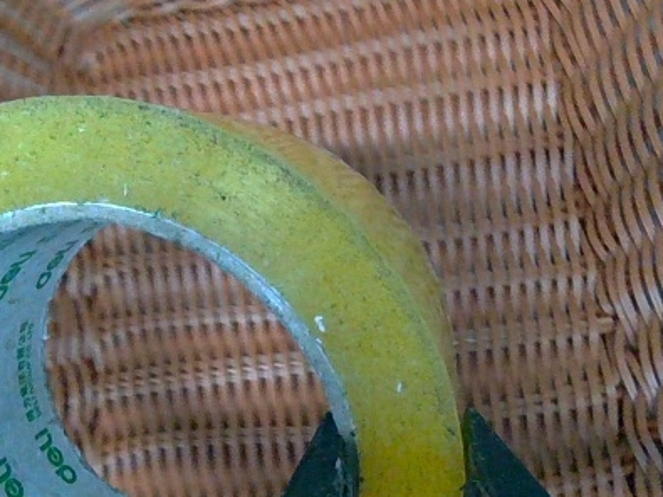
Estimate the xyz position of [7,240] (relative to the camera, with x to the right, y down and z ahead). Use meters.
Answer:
(-0.049, -0.001, 0.100)

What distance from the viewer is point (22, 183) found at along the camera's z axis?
0.293ft

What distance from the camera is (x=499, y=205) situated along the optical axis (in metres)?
0.221

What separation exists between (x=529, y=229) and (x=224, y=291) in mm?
101

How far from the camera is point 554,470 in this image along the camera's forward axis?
0.199 m

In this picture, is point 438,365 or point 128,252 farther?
point 128,252

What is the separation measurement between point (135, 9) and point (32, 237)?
0.537 feet

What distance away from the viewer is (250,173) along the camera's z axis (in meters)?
0.086

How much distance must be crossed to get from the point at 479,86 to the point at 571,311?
82 mm

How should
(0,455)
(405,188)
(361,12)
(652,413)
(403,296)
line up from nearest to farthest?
(403,296), (0,455), (652,413), (405,188), (361,12)

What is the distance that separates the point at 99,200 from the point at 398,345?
44 mm

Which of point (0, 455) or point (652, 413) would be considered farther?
point (652, 413)

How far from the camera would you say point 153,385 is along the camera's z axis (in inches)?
8.41

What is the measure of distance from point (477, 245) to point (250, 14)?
0.118m

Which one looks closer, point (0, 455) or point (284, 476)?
point (0, 455)

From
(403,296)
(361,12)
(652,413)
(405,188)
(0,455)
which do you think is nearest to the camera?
(403,296)

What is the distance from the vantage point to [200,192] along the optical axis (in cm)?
8.6

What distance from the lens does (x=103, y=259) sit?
0.226 meters

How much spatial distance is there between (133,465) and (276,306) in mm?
145

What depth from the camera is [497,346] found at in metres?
0.207

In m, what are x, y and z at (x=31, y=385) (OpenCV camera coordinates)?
(-0.063, 0.029, 0.138)

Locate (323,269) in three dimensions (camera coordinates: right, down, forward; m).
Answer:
(-0.001, 0.003, 0.086)

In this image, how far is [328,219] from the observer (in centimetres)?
8.6
